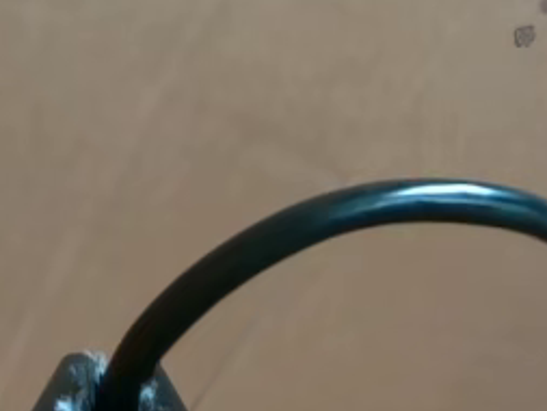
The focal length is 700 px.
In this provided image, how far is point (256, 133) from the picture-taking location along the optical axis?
319 millimetres

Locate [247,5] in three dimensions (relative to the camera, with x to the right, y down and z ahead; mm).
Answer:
(-10, -79, 276)

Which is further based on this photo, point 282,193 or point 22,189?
point 282,193

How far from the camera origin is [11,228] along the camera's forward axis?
28.0 centimetres

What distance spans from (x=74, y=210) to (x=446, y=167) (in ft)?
0.686

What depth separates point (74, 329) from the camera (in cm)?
33.5

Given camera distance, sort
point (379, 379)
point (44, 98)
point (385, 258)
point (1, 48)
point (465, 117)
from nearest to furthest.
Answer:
point (1, 48), point (44, 98), point (465, 117), point (385, 258), point (379, 379)

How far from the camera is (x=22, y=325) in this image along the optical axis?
1.038 ft

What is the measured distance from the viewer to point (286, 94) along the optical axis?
1.033 ft

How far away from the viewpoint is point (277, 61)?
30.2 centimetres

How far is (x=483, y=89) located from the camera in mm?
383

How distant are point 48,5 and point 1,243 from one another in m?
0.106

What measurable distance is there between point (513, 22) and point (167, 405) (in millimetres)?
330

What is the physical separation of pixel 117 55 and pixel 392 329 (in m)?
0.293

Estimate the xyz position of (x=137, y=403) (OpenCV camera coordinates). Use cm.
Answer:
(-1.6, 2.3, 8.1)

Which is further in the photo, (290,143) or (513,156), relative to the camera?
(513,156)

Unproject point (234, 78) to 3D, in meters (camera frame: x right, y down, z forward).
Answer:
(-0.017, -0.053, 0.295)

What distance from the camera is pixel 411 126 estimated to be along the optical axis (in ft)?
1.218

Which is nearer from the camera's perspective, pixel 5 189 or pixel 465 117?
pixel 5 189

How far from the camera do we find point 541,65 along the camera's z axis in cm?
39.4

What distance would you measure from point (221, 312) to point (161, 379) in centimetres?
30.3

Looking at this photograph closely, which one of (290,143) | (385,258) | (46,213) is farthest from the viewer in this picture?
(385,258)

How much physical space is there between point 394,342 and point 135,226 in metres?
0.239
